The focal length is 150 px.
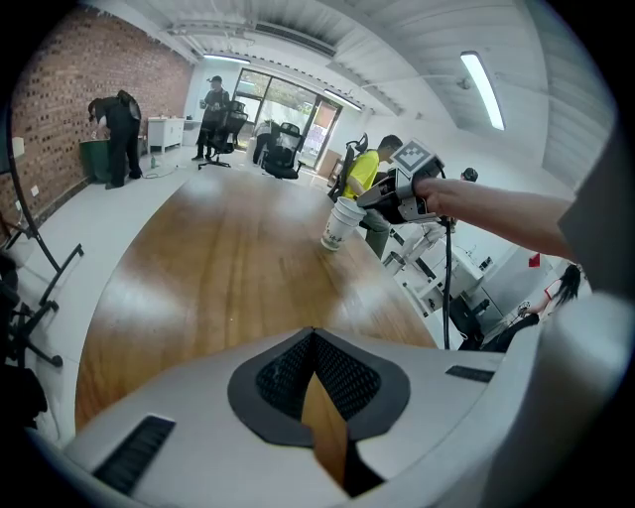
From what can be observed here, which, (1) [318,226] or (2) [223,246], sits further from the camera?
(1) [318,226]

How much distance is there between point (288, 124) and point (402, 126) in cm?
344.8

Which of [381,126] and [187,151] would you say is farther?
[381,126]

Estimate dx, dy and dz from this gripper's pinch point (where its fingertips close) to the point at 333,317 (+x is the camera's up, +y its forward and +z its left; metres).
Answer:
(-0.060, 0.130, -0.027)

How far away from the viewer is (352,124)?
447.5cm

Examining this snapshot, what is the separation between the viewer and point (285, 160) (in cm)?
223.5

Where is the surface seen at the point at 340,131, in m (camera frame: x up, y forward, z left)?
(4.392, 4.639, -1.014)

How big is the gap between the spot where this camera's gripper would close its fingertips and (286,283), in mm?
155

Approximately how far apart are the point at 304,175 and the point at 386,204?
15.120ft

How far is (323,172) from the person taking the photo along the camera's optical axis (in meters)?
5.388

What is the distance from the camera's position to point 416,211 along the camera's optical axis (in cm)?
24.2

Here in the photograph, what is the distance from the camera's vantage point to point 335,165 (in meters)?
5.132

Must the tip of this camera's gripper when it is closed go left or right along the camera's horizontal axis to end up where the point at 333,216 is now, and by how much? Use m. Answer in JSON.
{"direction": "right", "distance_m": 0.040}

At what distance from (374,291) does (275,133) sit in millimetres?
2570

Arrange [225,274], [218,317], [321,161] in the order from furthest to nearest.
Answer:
[321,161] → [225,274] → [218,317]

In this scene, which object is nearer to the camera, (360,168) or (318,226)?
(318,226)

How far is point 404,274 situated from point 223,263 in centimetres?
248.6

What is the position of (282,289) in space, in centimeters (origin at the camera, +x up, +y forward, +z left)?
(-6.5, 24.3, 5.2)

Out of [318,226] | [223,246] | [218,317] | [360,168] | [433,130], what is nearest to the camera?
[218,317]

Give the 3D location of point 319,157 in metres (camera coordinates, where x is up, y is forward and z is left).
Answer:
(3.607, 5.261, -0.257)

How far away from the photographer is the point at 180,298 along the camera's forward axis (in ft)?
0.522

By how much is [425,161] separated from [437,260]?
3.033m

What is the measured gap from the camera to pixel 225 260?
0.780 feet

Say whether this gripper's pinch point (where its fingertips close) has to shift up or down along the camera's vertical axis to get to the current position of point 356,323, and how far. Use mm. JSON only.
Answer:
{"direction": "down", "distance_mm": 78}

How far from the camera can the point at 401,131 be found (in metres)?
3.136

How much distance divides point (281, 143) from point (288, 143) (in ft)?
0.374

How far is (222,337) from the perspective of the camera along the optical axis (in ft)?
0.498
